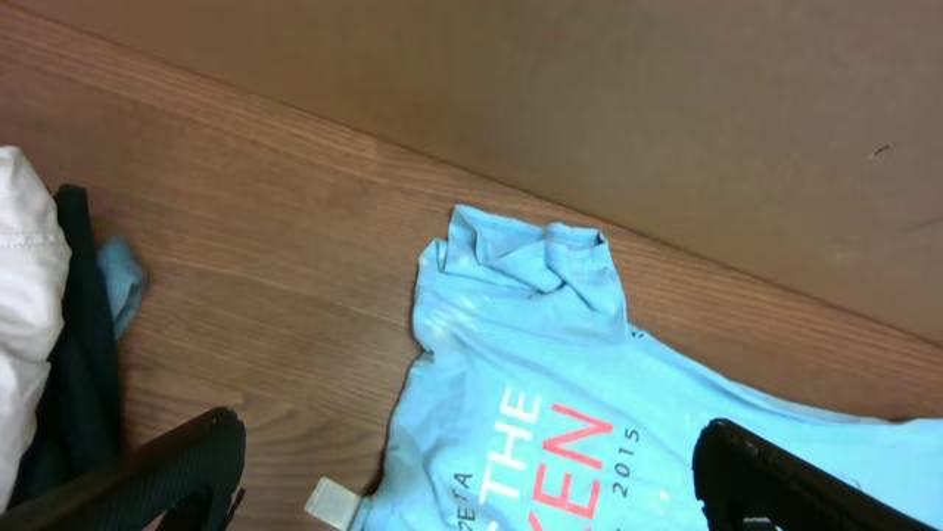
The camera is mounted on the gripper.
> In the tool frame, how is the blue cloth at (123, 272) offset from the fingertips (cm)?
left by 24.6 centimetres / down by 7.8 centimetres / forward by 22.6 centimetres
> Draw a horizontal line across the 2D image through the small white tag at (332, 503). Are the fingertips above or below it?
above
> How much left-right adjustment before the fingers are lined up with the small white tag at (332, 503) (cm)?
left by 10.7 centimetres
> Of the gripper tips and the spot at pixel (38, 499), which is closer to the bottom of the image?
the spot at pixel (38, 499)
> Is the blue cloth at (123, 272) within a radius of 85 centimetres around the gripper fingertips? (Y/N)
Y
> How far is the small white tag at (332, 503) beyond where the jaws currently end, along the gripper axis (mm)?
around 175 millimetres
